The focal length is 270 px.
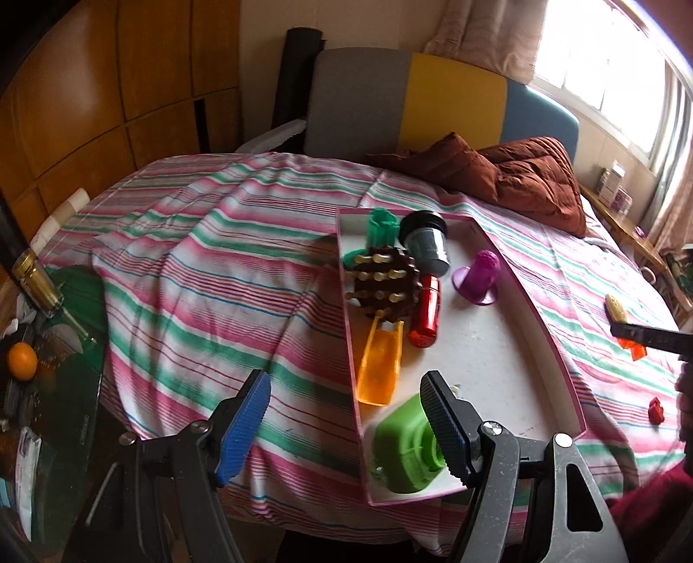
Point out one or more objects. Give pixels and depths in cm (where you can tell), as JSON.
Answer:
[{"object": "grey cup", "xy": [427, 243], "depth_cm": 24.8}, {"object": "orange scoop", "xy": [379, 368], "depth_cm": 18.7}, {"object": "red cylinder", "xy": [427, 312], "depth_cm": 21.5}, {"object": "cluttered glass table", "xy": [56, 347]}, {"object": "pink-rimmed white tray", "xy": [498, 342], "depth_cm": 22.4}, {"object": "brown quilt", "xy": [511, 178], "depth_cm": 41.7}]

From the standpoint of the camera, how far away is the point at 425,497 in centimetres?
11.6

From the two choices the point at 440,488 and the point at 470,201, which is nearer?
the point at 440,488

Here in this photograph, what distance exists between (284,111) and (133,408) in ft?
3.952

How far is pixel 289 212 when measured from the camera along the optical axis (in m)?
0.357

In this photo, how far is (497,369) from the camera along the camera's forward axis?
0.205 metres

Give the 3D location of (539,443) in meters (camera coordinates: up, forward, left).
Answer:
(-0.047, 0.062, -0.065)

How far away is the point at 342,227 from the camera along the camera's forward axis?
31.7 centimetres

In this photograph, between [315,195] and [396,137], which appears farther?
[396,137]

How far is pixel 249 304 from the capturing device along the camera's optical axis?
0.244m

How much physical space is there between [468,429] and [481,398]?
0.143 m

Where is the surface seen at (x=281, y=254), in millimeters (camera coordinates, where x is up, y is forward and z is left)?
(55, 295, 71)

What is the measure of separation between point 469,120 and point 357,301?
94.3 cm

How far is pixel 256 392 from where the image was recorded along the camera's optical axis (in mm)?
96

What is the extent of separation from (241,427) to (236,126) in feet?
4.995

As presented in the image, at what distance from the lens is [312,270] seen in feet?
0.915

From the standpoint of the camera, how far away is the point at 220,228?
1.081 feet

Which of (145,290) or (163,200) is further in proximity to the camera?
(163,200)
